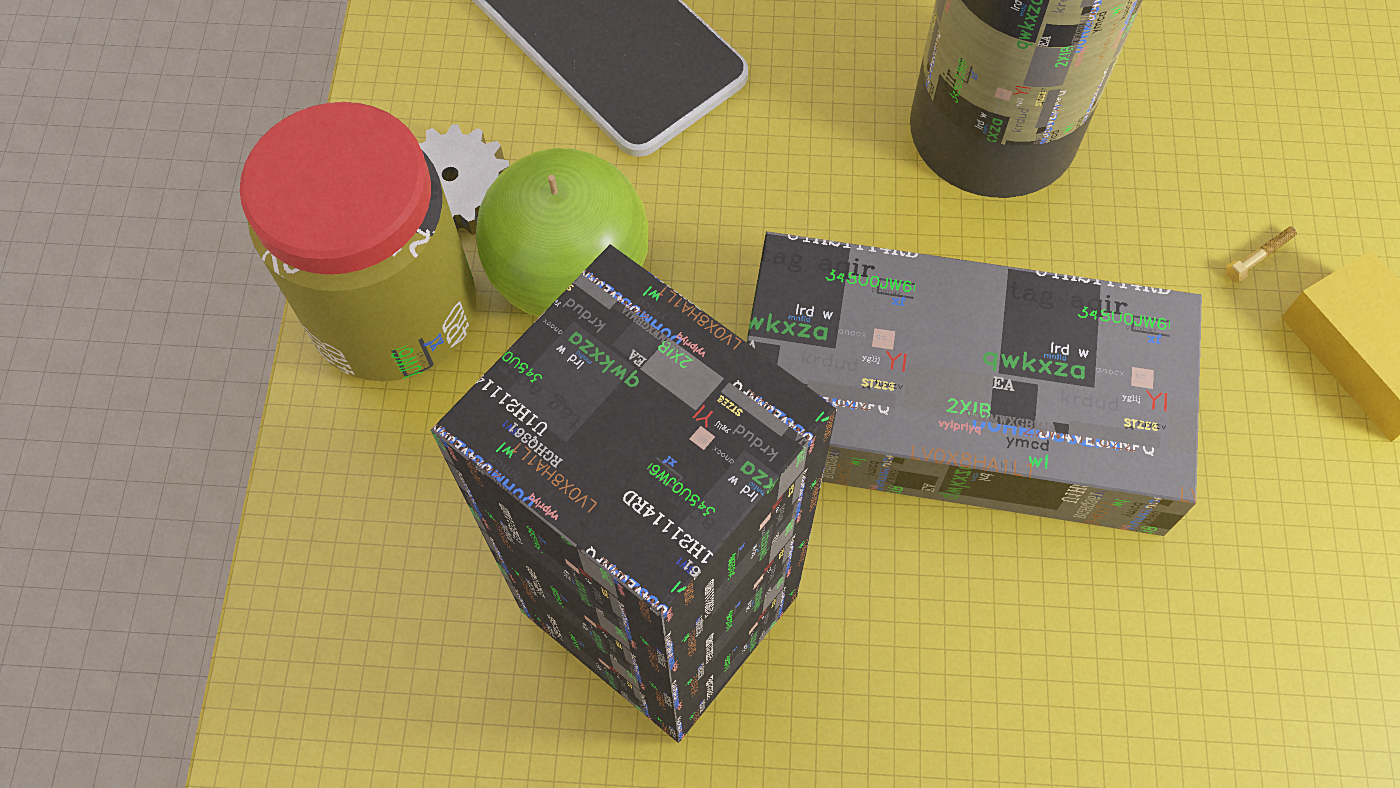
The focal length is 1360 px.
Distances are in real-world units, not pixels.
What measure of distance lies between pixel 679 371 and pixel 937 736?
0.216 metres

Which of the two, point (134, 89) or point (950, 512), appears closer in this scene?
point (950, 512)

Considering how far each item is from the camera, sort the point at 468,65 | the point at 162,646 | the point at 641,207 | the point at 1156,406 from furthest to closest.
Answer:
the point at 162,646, the point at 468,65, the point at 641,207, the point at 1156,406

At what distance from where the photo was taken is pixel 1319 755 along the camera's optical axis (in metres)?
0.496

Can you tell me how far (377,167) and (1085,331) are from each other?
27.2 cm

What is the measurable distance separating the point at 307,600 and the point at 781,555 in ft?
0.666

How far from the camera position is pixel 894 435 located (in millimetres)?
505

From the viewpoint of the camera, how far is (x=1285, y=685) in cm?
50.7

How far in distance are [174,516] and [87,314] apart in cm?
23.9

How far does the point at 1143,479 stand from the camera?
49.8cm

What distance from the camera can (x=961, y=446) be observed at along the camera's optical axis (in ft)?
1.652

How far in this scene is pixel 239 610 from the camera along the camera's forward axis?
52.2 centimetres

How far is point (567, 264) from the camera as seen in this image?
52.0 centimetres

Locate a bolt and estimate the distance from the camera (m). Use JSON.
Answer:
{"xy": [1258, 255], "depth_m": 0.574}

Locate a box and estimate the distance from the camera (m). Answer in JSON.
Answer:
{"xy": [642, 485], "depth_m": 0.344}

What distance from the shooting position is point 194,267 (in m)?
1.348

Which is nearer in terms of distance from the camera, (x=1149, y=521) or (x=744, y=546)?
(x=744, y=546)

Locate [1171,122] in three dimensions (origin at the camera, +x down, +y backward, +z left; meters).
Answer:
(-0.122, -0.609, -0.212)

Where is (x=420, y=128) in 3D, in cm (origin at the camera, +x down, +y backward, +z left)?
(-12.0, -61.1, 12.6)
